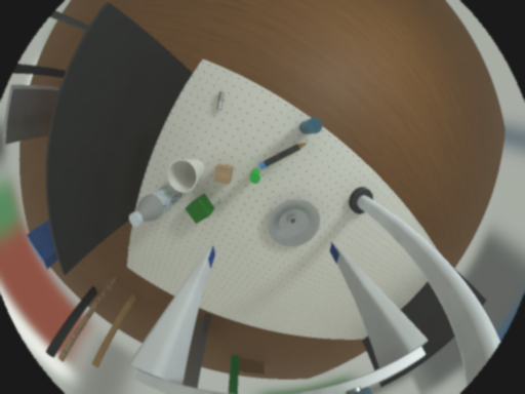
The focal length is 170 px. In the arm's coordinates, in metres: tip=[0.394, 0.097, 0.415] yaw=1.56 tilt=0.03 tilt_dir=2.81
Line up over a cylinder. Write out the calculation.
Cylinder: at (254, 175)
Where the gripper would land: (262, 170)
Offset right in the image ~ -0.019 m
Offset up in the image ~ -0.001 m
Image right, in the arm's axes = (cos(yaw), sin(yaw)) = (cos(1.56), sin(1.56)) = (0.011, 1.000)
Image up, in the arm's axes = (-sin(yaw), cos(yaw)) = (-1.000, 0.011)
Move = offset right * image right + offset up * image up = -0.019 * (0.011, 1.000) + (-0.001) * (-1.000, 0.011) = (0.001, -0.019) m
New position = tip + move = (0.394, 0.097) + (0.001, -0.019) = (0.395, 0.078) m
Length of the move = sqrt(0.001**2 + (-0.019)**2) = 0.019 m
Lined up before moving (within 0.02 m)? 0.019 < 0.02, so yes
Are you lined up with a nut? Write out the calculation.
Nut: at (290, 218)
Where the gripper would land: (262, 170)
Offset right in the image ~ 0.082 m
Offset up in the image ~ -0.139 m
Image right, in the arm's axes = (cos(yaw), sin(yaw)) = (cos(1.56), sin(1.56)) = (0.011, 1.000)
Image up, in the arm's axes = (-sin(yaw), cos(yaw)) = (-1.000, 0.011)
Move = offset right * image right + offset up * image up = 0.082 * (0.011, 1.000) + (-0.139) * (-1.000, 0.011) = (0.140, 0.080) m
New position = tip + move = (0.394, 0.097) + (0.140, 0.080) = (0.534, 0.177) m
Length of the move = sqrt(0.140**2 + 0.080**2) = 0.161 m
Lined up (within 0.02 m)? 0.161 >= 0.02, so no
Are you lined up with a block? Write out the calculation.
Block: at (224, 173)
Where the gripper would land: (262, 170)
Offset right in the image ~ -0.099 m
Offset up in the image ~ 0.001 m
Image right, in the arm's axes = (cos(yaw), sin(yaw)) = (cos(1.56), sin(1.56)) = (0.011, 1.000)
Image up, in the arm's axes = (-sin(yaw), cos(yaw)) = (-1.000, 0.011)
Move = offset right * image right + offset up * image up = -0.099 * (0.011, 1.000) + 0.001 * (-1.000, 0.011) = (-0.002, -0.099) m
New position = tip + move = (0.394, 0.097) + (-0.002, -0.099) = (0.392, -0.002) m
Length of the move = sqrt((-0.002)**2 + (-0.099)**2) = 0.099 m
Lined up (within 0.02 m)? 0.099 >= 0.02, so no
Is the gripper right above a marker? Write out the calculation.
Marker: at (281, 155)
Where the gripper would land: (262, 170)
Offset right in the image ~ 0.051 m
Offset up in the image ~ 0.043 m
Image right, in the arm's axes = (cos(yaw), sin(yaw)) = (cos(1.56), sin(1.56)) = (0.011, 1.000)
Image up, in the arm's axes = (-sin(yaw), cos(yaw)) = (-1.000, 0.011)
Move = offset right * image right + offset up * image up = 0.051 * (0.011, 1.000) + 0.043 * (-1.000, 0.011) = (-0.042, 0.051) m
New position = tip + move = (0.394, 0.097) + (-0.042, 0.051) = (0.352, 0.148) m
Length of the move = sqrt((-0.042)**2 + 0.051**2) = 0.066 m
Lined up (within 0.02 m)? 0.066 >= 0.02, so no
